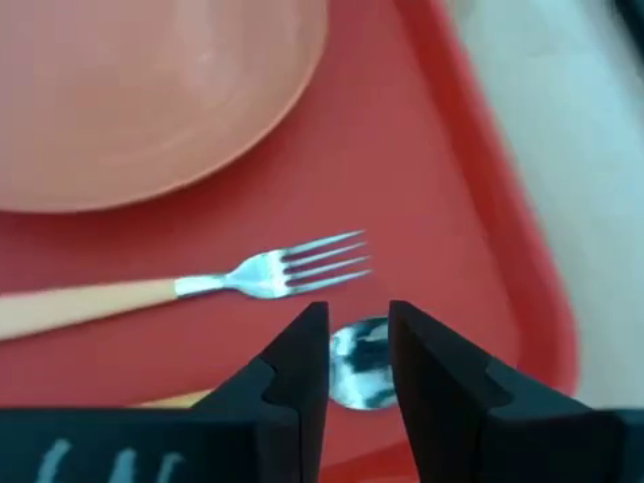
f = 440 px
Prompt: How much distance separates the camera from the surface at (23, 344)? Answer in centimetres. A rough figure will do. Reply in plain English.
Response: From where the picture was taken, the surface at (23, 344) is about 18 centimetres away.

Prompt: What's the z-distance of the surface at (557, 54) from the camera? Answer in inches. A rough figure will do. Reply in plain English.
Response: The camera is separated from the surface at (557, 54) by 12 inches.

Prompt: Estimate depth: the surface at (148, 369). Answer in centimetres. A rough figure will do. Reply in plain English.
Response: Measured from the camera, the surface at (148, 369) is 19 centimetres away.

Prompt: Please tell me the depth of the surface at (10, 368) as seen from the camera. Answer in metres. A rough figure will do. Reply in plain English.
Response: In this image, the depth of the surface at (10, 368) is roughly 0.18 metres.

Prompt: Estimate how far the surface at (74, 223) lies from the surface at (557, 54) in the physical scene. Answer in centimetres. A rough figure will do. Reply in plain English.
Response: The straight-line distance between the surface at (557, 54) and the surface at (74, 223) is 32 centimetres.

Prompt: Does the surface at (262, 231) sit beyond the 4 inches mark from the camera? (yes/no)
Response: Yes.

